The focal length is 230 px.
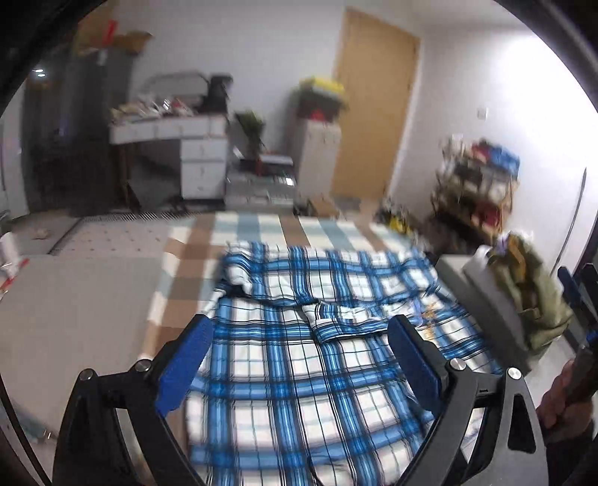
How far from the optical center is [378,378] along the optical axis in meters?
0.265

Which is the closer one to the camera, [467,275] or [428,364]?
[428,364]

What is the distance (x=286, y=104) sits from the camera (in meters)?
1.650

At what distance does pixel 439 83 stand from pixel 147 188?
8.602ft

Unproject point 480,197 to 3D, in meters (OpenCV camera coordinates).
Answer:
(1.119, -0.363, 1.076)

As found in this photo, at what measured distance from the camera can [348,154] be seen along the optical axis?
6.717 ft

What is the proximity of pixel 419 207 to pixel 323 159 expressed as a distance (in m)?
1.019

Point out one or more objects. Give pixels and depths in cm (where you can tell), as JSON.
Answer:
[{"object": "wooden door", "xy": [374, 105], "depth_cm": 178.8}, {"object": "olive garment", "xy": [531, 284]}]

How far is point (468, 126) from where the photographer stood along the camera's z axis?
4.014 ft

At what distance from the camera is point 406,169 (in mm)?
2042

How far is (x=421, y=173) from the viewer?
1843 mm

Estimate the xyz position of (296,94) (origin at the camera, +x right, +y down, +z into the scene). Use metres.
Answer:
(-0.019, -1.361, 1.611)

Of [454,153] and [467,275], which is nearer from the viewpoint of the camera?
[467,275]

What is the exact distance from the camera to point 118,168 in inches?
50.28

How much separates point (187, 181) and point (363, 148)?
162.6cm

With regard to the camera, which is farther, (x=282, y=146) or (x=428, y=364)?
(x=282, y=146)

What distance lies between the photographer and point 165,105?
1.239 meters

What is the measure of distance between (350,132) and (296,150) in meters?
0.743
